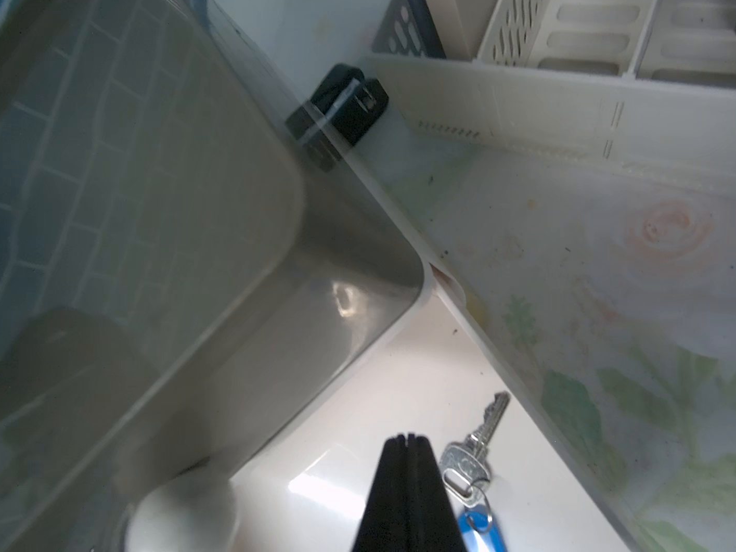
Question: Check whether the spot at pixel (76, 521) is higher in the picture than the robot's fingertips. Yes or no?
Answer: No.

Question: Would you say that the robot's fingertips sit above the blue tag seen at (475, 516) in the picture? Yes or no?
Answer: Yes.

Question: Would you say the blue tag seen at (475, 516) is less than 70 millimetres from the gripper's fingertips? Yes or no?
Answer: No.

